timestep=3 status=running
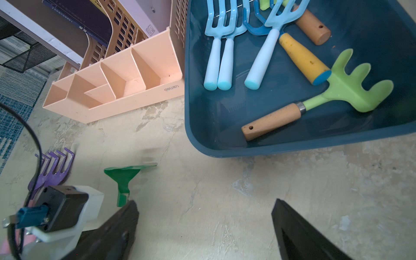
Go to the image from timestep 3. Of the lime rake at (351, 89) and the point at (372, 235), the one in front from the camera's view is the point at (372, 235).
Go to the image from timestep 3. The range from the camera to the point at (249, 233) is 7.4 inches.
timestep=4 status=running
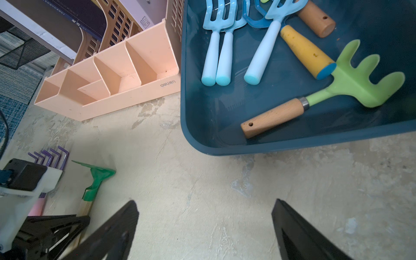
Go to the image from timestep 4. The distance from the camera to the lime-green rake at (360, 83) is 6.9 inches.
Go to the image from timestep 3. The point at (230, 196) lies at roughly 8.4 inches from the camera.
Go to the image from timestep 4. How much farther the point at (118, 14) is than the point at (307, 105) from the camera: 6.8 inches.
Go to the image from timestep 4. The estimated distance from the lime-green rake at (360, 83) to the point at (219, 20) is 10.1 inches.
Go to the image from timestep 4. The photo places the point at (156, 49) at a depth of 11.1 inches.
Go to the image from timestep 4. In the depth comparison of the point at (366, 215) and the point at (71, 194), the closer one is the point at (366, 215).
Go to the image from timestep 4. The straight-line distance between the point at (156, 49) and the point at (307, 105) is 10.7 inches.
